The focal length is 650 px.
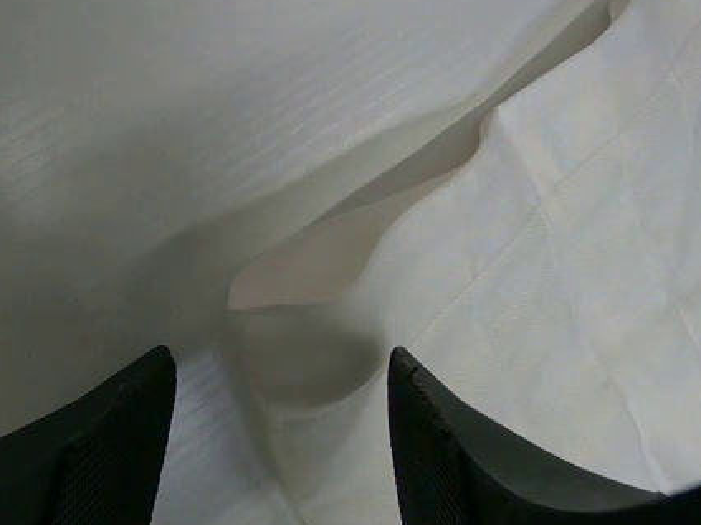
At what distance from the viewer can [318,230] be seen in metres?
0.16

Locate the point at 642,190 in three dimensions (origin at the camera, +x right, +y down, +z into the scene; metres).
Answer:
(0.103, -0.025, 0.237)

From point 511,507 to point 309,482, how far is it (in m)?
0.13

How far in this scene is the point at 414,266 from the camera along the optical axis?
7.29 inches

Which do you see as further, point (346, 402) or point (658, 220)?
point (658, 220)

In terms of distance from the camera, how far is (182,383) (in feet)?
0.50

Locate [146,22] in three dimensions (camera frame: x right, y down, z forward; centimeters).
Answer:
(-4.2, -4.9, 13.1)

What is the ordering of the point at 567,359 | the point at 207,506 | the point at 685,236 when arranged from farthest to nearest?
the point at 685,236 → the point at 567,359 → the point at 207,506

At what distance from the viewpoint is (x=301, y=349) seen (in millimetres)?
169

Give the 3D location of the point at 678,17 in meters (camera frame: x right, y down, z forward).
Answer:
(0.110, -0.083, 0.229)

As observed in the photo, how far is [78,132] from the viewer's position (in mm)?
127

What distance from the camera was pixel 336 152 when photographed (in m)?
0.16

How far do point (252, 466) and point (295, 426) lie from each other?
0.01 m

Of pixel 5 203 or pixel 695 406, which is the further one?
pixel 695 406

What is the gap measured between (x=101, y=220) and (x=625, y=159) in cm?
17.6

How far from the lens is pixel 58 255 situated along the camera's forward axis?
130 millimetres

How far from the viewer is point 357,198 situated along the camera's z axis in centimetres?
16.9

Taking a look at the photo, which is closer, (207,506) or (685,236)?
(207,506)

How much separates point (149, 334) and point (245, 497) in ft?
0.18

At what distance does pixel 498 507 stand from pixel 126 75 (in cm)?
10.9

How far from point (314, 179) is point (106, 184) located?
5.1 cm

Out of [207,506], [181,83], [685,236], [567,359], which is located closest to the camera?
[181,83]

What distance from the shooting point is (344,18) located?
0.515 feet
